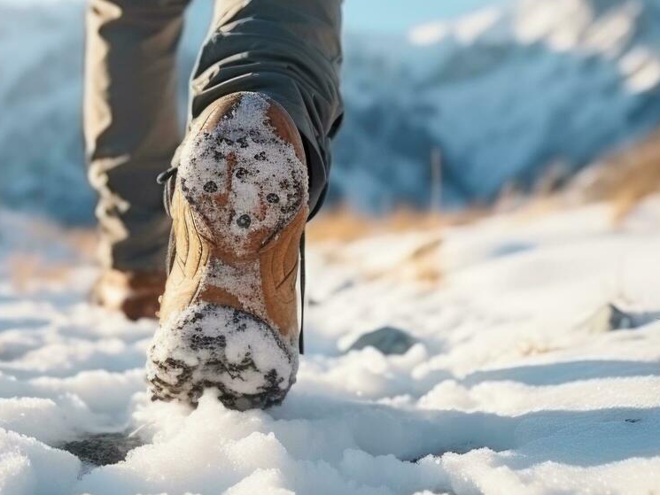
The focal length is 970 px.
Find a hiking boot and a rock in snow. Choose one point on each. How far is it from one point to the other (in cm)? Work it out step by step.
Hiking boot: at (234, 259), depth ≈ 79.2 cm
Rock in snow: at (384, 342), depth ≈ 120.5 cm
Gap in the image plane ≈ 23.6 cm
Depth gap = 120.5 − 79.2 = 41.3 cm
Straight-line distance = √(gap in the image plane² + depth gap²) = √(23.6² + 41.3²) = 47.6 cm
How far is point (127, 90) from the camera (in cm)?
132.4
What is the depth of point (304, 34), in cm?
87.9
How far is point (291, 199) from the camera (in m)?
0.793
